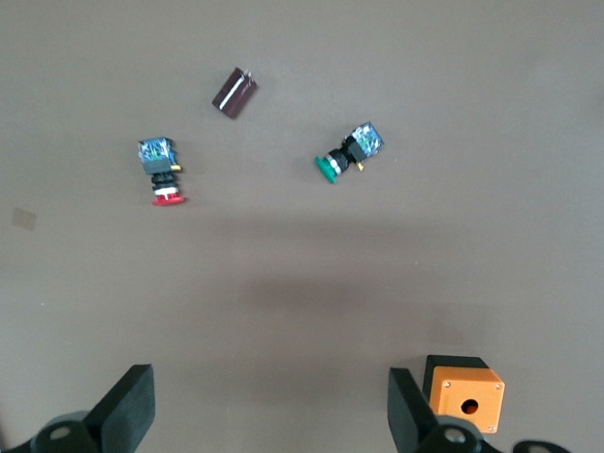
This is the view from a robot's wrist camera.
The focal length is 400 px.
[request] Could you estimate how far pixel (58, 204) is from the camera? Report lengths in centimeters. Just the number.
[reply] 50.8
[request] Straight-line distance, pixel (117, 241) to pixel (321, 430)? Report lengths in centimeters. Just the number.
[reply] 38.6
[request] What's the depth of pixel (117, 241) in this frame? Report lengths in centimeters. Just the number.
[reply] 51.7
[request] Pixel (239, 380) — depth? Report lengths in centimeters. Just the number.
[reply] 55.2
